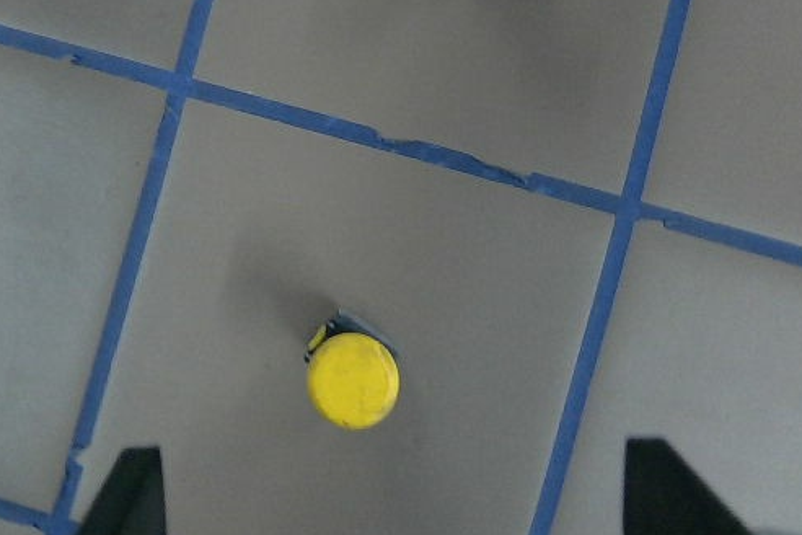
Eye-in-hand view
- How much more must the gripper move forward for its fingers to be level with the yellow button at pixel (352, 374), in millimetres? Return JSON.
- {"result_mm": 147}
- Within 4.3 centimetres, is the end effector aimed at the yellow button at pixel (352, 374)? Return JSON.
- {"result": true}
